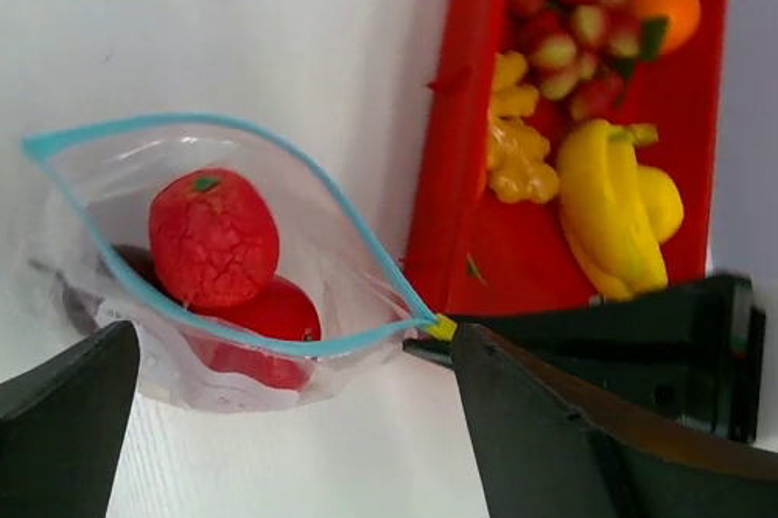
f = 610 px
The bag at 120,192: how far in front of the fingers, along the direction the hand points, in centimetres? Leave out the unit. 17.9
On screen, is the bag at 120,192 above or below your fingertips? above
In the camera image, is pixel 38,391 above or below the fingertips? below
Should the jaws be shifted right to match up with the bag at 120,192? no
